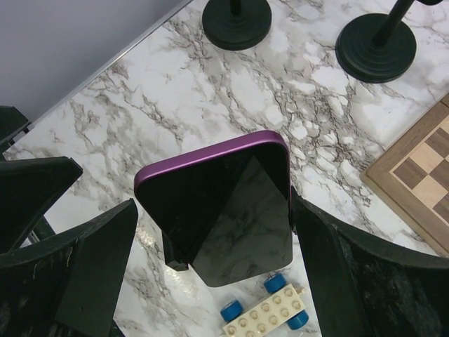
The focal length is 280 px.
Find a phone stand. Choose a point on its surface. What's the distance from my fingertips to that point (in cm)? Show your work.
Where the fingertips would meet: at (215, 206), depth ≈ 14.9 cm
Phone stand: at (376, 45), depth ≈ 39.8 cm
Forward = object depth - fingertip depth = 39.8 - 14.9 = 24.9 cm
Right of the fingertips ≈ 22.5 cm
Down from the fingertips ≈ -20.2 cm
Straight-line distance = √(forward² + right² + down²) = √(24.9² + 22.5² + (-20.2)²) = 39.2 cm
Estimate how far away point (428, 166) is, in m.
0.345
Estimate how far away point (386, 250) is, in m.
0.078
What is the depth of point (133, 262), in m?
0.374
